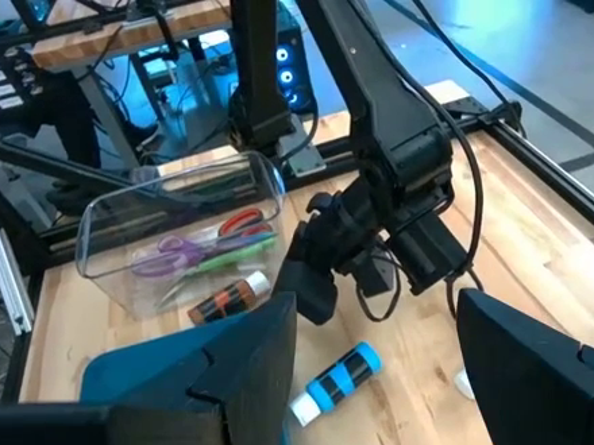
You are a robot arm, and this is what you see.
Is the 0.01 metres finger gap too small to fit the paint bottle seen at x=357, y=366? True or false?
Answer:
true
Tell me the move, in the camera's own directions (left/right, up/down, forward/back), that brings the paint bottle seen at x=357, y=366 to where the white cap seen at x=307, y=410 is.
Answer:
left: 0.048 metres / down: 0.037 metres / back: 0.020 metres
